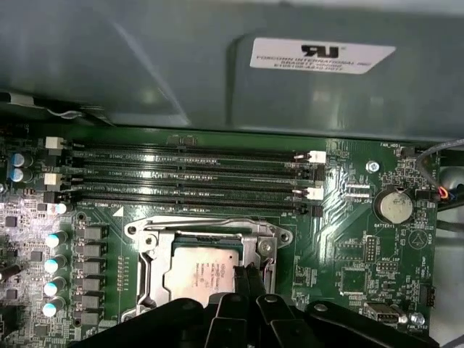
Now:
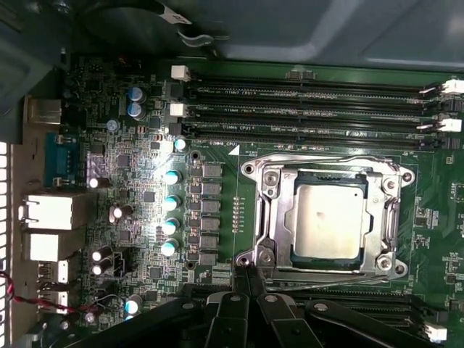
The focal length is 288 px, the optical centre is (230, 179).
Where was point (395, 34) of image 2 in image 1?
[242, 116]
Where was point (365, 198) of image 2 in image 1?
[240, 259]
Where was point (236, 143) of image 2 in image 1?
[120, 204]
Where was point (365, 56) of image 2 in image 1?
[235, 124]
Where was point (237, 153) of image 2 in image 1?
[121, 214]
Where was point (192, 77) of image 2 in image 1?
[70, 146]
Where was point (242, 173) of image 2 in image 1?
[125, 234]
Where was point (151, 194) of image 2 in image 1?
[39, 254]
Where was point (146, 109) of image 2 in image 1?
[33, 172]
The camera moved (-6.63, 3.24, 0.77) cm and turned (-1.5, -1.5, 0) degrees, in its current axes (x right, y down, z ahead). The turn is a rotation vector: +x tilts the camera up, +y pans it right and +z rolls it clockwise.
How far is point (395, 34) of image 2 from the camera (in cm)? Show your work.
Match in image 1: (242, 116)
Lens distortion: small
Corrected for the turn = (242, 116) rotated by (1.5, 1.5, 0) degrees = (250, 108)
Parallax in x = 250 − 395 = -145 px
Pixels from centre = 250 − 230 = 20 px
Depth = (focal length × move right − pixels from centre × move ahead) ÷ parallax = (288 × (-6.63) − 20 × 0.77) ÷ (-145) = (-1909.44 − 15.4) ÷ (-145) = -1924.84 ÷ (-145) = 13.3 cm
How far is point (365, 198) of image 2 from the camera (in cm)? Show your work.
Match in image 1: (240, 259)
Lens distortion: small
Corrected for the turn = (240, 259) rotated by (1.5, 1.5, 0) degrees = (247, 251)
Parallax in x = 247 − 365 = -118 px
Pixels from centre = 247 − 230 = 17 px
Depth = (focal length × move right − pixels from centre × move ahead) ÷ parallax = (288 × (-6.63) − 17 × 0.77) ÷ (-118) = (-1909.44 − 13.09) ÷ (-118) = -1922.53 ÷ (-118) = 16.3 cm
